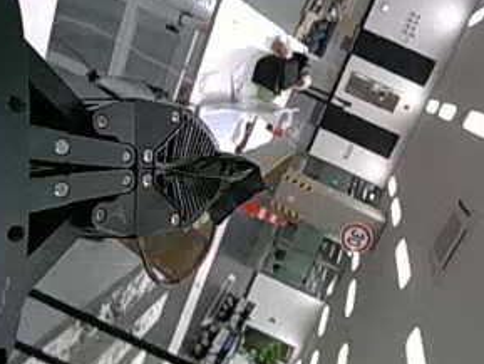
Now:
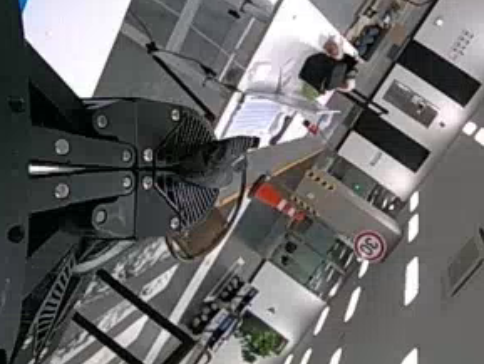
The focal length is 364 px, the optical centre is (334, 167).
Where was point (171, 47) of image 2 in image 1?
[114, 72]
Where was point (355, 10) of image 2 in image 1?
[301, 8]
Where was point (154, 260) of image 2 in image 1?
[141, 294]
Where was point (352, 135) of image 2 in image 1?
[320, 132]
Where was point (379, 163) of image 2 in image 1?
[351, 156]
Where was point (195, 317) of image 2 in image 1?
[195, 343]
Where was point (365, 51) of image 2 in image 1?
[318, 47]
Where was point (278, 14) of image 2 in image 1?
[217, 20]
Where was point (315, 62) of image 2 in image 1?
[266, 65]
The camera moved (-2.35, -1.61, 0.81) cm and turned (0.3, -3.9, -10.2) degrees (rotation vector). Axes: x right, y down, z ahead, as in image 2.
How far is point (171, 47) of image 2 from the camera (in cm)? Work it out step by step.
Match in image 1: (114, 72)
Lens distortion: small
Without the rotation = (114, 72) rotated by (-0.3, 3.9, 10.2) degrees = (166, 43)
Disparity in x = 166 - 171 = -5 px, too small to triangulate
Depth by eye ~ 119.2 cm
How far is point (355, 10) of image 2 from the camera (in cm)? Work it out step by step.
Match in image 1: (301, 8)
Lens distortion: small
Without the rotation = (301, 8) rotated by (-0.3, 3.9, 10.2) degrees = (354, 9)
Disparity in x = 354 - 355 = -1 px, too small to triangulate
Depth by eye ~ 408.6 cm
